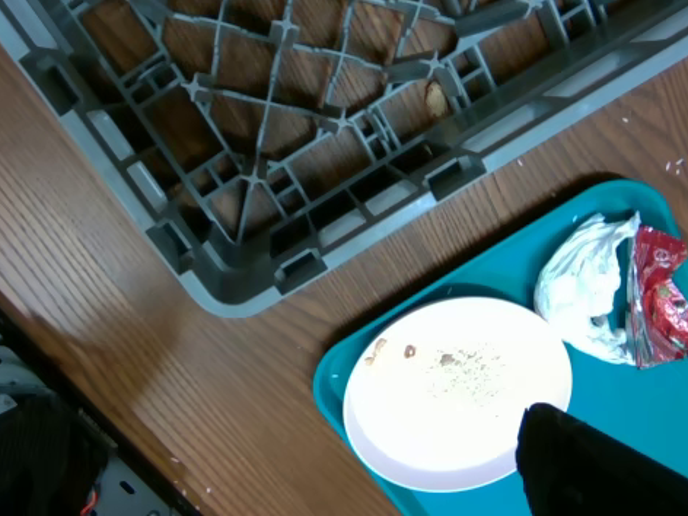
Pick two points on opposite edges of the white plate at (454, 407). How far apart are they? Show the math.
Real span ≈ 18.6 cm
Opposite edges: (383, 478), (525, 307)
Apparent span = √((525 - 383)² + (478 - 307)²) = 222 px
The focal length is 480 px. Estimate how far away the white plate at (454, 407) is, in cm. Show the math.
Depth = focal length × real span / apparent span = 480 × 18.6 / 222 = 40.2 cm
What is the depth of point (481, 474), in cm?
41.4
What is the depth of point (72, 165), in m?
0.327
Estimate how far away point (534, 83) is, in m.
0.287
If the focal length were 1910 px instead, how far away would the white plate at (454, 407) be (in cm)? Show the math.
Depth = focal length × real span / apparent span = 1910 × 18.6 / 222 = 160.0 cm
